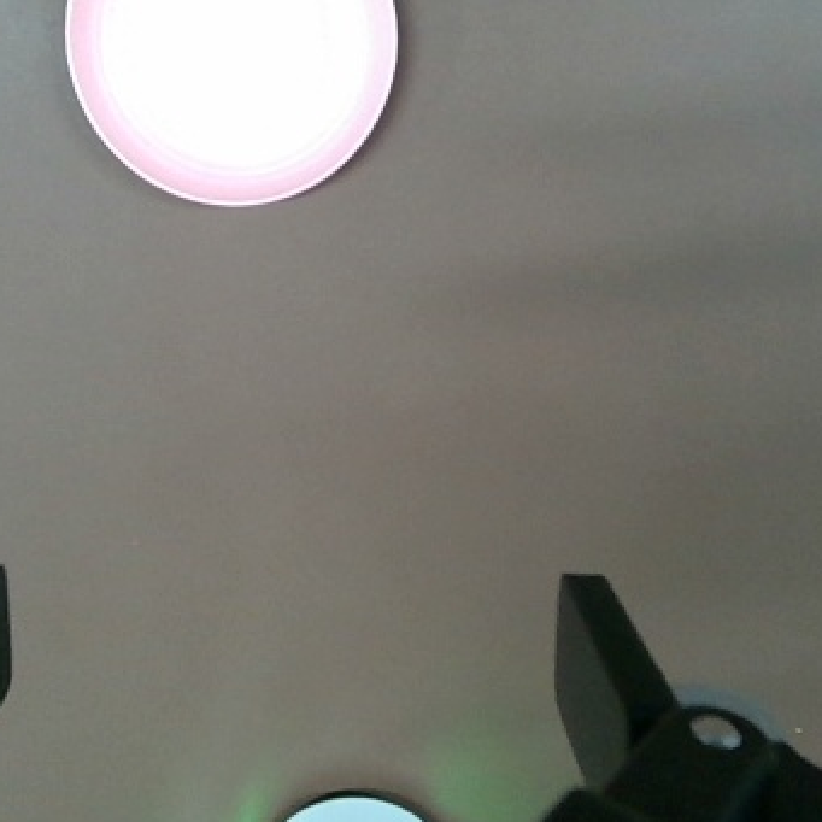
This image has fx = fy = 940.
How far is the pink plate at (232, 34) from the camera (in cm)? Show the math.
Real span ~ 19.9 cm
Edges: (63, 36), (398, 36)
Span in pixels = 398 - 63 = 335 px
Distance from the camera = focal length * real span / span in pixels = 940 * 19.9 / 335 = 55.8 cm
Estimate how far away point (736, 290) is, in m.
0.614
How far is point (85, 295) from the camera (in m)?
0.616
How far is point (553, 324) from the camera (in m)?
0.620
